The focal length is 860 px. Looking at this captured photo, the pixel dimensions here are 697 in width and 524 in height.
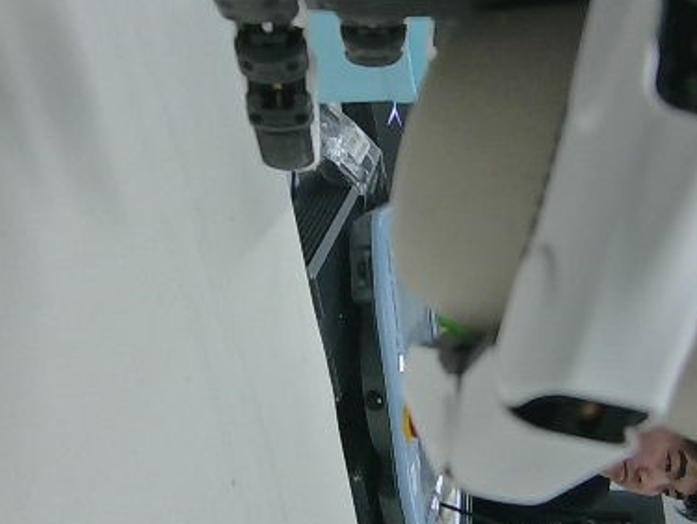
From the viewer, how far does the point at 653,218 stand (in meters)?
0.082

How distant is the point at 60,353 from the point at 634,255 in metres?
0.258

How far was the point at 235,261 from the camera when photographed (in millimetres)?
453

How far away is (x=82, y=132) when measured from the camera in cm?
32.6

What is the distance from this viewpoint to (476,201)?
0.339 ft

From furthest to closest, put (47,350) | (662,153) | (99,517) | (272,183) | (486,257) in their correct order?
(272,183) → (99,517) → (47,350) → (486,257) → (662,153)

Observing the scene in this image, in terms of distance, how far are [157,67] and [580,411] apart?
32.4cm

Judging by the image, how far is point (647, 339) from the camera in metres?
0.088

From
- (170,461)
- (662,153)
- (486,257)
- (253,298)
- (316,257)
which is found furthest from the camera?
(316,257)

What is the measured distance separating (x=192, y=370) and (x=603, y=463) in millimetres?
318

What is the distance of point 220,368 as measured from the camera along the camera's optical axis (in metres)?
0.428

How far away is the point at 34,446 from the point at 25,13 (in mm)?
147

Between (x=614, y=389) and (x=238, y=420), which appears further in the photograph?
(x=238, y=420)

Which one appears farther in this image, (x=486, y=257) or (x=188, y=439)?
(x=188, y=439)

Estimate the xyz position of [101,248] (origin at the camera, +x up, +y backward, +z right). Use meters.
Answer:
(0.005, -0.333, -0.095)

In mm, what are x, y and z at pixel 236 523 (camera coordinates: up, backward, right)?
(-131, -437, -56)

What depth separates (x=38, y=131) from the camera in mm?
300

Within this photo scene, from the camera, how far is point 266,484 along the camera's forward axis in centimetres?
47.7

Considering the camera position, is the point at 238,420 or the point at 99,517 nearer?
the point at 99,517

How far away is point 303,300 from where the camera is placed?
551 mm

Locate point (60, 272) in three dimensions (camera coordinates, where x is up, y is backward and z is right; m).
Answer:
(-0.004, -0.308, -0.102)

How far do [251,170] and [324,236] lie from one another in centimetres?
19.0
